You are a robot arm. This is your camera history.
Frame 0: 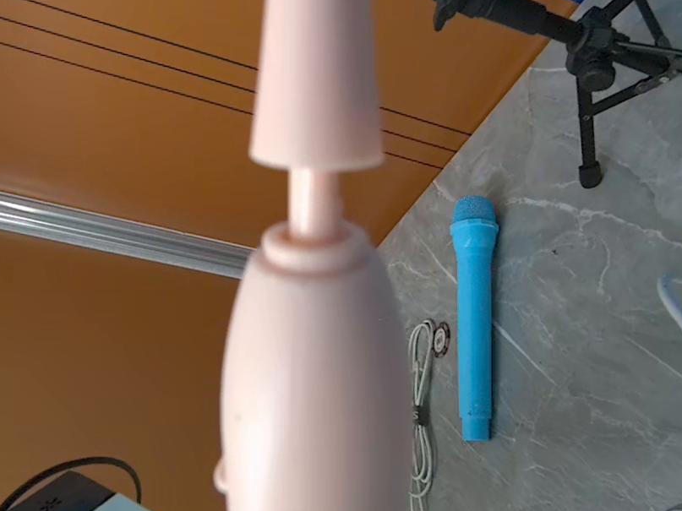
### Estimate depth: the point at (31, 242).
92.3 centimeters

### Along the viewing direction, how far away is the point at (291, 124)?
6.1 centimeters

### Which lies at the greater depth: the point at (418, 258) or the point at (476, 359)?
the point at (418, 258)

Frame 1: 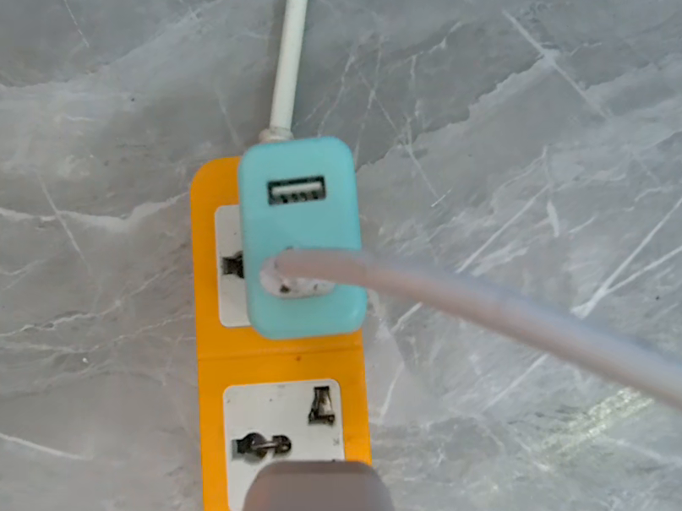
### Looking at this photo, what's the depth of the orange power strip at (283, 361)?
16.3 centimeters

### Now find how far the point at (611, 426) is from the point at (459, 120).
10.8 centimeters

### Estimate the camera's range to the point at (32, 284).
19.8 centimeters

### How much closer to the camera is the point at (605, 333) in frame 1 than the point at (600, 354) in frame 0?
25.0 centimeters

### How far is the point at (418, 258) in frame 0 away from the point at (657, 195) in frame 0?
39.2 centimeters

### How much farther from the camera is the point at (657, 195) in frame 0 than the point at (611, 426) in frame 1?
23.2 centimeters

